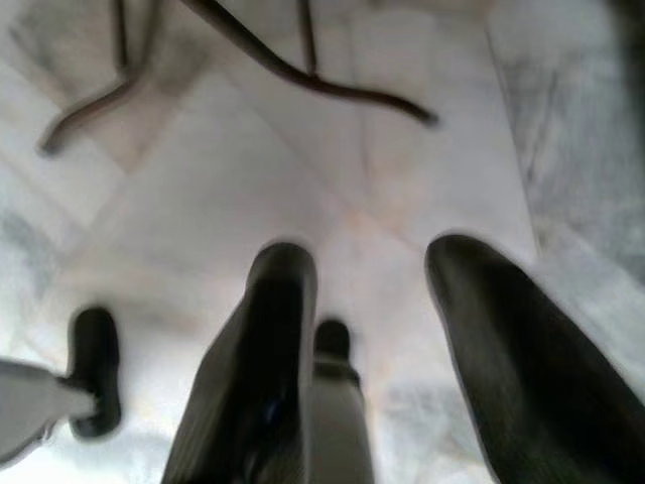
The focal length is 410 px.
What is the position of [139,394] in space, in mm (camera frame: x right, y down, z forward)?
(-283, 240, 615)

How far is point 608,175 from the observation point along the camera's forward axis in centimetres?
66.1

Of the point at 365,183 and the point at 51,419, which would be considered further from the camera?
the point at 365,183

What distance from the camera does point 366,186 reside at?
2.138ft

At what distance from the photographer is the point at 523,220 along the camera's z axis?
25.58 inches

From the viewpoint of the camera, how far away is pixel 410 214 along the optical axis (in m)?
0.647

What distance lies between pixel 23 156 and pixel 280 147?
0.417 m

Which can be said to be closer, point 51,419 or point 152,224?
point 51,419

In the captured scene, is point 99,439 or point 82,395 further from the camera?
point 99,439

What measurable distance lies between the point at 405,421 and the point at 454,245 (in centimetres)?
59.4

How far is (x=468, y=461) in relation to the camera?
60.7 cm

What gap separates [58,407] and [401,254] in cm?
49.0

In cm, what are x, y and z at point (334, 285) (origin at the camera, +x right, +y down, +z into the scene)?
(1.4, 7.6, 63.5)

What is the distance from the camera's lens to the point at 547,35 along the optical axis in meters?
0.700

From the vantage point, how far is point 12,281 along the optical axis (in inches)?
24.99

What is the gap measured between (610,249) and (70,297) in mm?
857

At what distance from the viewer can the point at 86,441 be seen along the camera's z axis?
0.605 meters

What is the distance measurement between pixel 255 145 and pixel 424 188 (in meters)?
0.281

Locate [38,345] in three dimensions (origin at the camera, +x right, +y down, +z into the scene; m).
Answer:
(-0.444, 0.168, 0.624)

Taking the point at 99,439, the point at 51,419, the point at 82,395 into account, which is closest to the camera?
the point at 51,419

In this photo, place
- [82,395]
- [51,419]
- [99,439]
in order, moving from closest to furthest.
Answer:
[51,419] < [82,395] < [99,439]

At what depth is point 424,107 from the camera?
668mm

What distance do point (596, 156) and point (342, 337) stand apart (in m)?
0.506
